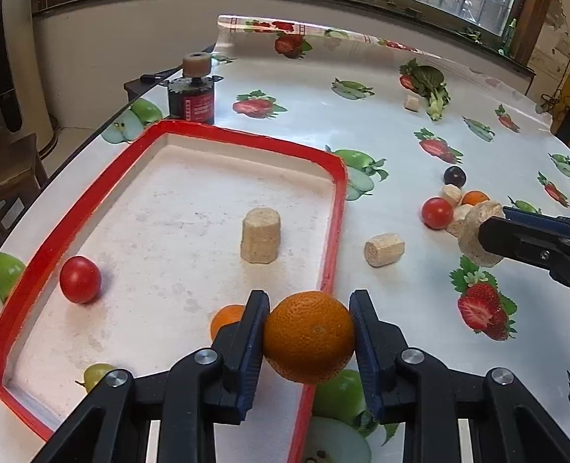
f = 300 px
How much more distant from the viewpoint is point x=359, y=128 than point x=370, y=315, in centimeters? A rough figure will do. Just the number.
29
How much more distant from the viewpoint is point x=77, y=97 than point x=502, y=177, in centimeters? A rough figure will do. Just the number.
106
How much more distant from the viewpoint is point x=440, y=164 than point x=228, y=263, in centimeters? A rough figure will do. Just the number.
14
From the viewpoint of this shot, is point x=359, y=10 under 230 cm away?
yes
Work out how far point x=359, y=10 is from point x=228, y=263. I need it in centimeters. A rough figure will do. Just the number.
128
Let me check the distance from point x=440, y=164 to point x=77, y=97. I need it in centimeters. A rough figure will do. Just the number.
200
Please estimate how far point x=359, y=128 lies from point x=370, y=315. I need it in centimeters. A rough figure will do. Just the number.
34
